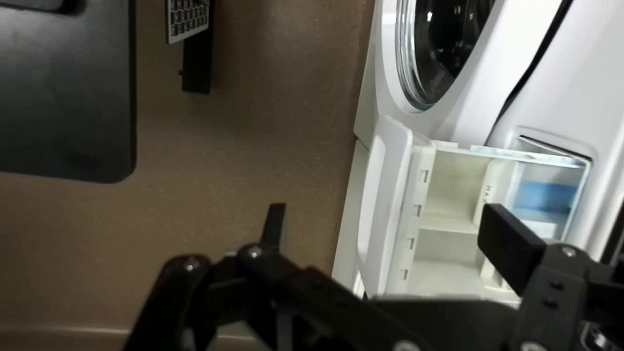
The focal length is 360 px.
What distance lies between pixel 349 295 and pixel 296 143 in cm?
104.6

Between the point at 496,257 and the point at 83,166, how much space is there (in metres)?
0.340

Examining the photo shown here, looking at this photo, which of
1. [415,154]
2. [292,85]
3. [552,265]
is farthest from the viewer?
[292,85]

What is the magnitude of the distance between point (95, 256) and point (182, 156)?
0.449 m

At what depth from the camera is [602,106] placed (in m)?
0.242

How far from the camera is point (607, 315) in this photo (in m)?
0.114

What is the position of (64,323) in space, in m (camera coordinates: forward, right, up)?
(1.237, -0.866, -0.507)

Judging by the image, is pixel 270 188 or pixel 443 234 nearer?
pixel 443 234

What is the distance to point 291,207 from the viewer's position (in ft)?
3.898

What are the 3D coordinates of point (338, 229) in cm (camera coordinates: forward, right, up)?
(122.7, 7.8, -18.1)

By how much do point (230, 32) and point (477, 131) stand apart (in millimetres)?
853

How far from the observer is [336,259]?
48.45 inches

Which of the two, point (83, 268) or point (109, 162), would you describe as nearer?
point (109, 162)

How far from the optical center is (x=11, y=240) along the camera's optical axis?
3.659 ft

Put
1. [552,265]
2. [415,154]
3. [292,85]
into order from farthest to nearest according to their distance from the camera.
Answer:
[292,85]
[415,154]
[552,265]

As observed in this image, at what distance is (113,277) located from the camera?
47.15 inches

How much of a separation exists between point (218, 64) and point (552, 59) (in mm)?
907

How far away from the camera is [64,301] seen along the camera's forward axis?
1.206 meters

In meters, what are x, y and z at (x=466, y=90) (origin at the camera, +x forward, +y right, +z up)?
(0.330, 0.139, 0.080)

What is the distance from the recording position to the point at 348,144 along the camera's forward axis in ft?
3.740

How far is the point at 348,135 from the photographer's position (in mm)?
1133

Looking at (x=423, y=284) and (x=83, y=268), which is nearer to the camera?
(x=423, y=284)

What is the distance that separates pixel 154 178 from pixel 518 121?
40.82 inches
